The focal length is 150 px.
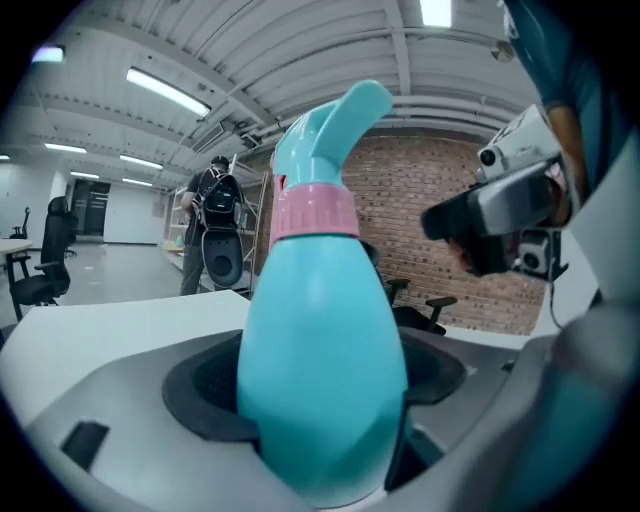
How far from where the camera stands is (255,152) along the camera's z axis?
2.328m

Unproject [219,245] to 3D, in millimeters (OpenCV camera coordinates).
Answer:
(-761, -83, 1040)

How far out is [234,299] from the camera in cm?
41.8

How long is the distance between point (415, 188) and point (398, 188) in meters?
0.179

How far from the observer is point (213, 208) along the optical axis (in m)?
0.979

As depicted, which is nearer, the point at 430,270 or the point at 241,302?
the point at 241,302

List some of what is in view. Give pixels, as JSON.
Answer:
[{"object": "pink collar", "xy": [311, 213]}]

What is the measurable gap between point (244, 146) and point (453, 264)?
343.3cm

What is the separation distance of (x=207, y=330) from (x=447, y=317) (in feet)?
6.080

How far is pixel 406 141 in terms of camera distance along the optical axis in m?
1.348

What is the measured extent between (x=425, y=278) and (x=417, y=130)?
170.1 centimetres

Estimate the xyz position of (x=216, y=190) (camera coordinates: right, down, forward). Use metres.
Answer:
(-0.767, -0.495, 0.958)

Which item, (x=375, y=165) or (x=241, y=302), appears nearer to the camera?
(x=241, y=302)

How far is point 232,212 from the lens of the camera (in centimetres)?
107.0

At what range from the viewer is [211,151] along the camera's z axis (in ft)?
7.528

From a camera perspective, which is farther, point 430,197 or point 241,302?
point 430,197

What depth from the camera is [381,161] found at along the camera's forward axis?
1482mm

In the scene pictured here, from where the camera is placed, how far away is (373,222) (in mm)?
1543
